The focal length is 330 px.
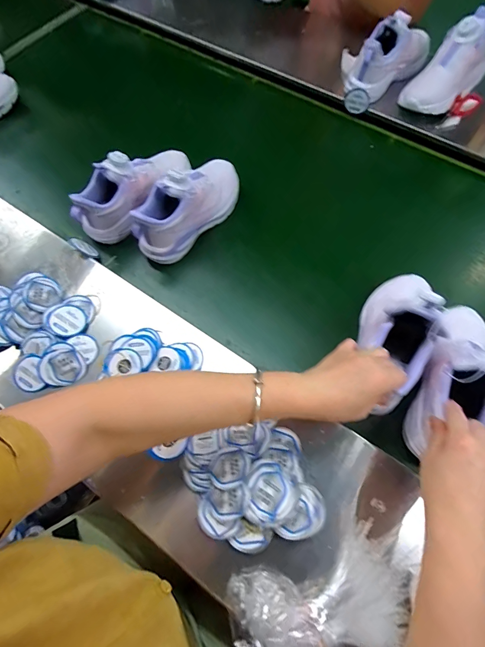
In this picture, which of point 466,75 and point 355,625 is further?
point 466,75

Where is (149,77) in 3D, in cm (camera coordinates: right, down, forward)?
(-23.3, -61.5, 83.0)

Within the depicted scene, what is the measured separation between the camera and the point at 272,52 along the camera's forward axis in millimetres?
903

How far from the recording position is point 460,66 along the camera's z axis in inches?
22.77

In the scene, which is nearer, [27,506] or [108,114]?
[27,506]

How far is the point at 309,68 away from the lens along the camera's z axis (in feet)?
2.888

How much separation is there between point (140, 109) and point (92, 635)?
1.013m

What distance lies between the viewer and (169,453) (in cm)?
40.5

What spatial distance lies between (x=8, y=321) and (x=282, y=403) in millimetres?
384

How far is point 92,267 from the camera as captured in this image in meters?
0.517

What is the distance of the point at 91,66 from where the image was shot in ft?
2.458

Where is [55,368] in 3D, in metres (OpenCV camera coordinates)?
(-0.249, 0.060, 0.442)

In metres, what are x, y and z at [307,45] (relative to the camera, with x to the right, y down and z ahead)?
(0.169, -0.720, 0.859)

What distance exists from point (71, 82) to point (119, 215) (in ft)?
1.391

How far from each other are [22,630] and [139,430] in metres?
0.137

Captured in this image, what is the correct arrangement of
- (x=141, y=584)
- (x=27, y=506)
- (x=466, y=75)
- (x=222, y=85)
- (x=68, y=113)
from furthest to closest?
(x=222, y=85) > (x=68, y=113) > (x=466, y=75) > (x=141, y=584) > (x=27, y=506)

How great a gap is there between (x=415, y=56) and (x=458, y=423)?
69.4cm

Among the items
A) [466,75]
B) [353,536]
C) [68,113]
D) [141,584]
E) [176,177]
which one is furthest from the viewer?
[68,113]

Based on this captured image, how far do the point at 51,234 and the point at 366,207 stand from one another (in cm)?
53.5

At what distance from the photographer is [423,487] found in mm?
323

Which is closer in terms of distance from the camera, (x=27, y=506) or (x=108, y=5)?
(x=27, y=506)

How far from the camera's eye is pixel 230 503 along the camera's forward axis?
1.204 ft

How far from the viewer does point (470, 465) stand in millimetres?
302
